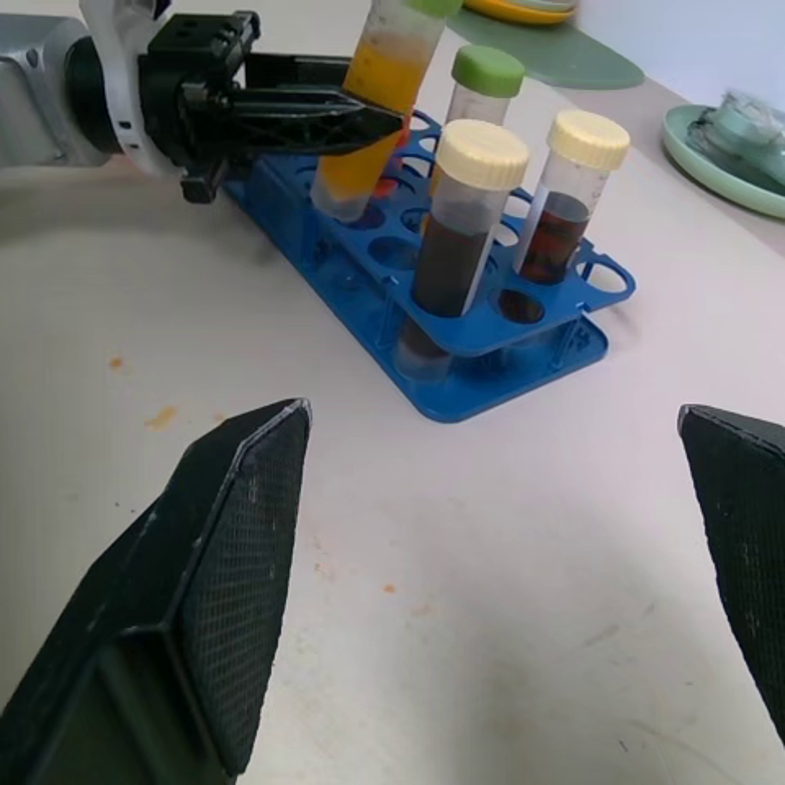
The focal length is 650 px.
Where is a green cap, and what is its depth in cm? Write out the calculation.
Pixel: (489, 72)
Edge pixels: (454, 60), (521, 82)
Size in the image = √((521 - 454)² + (82 - 60)²) = 71 px
True size ≈ 3.3 cm
Depth = focal length × true size / size in the image = 650 × 3.3 / 71 = 30.2 cm
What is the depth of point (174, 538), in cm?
6.4
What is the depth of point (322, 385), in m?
0.295
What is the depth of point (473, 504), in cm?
26.6
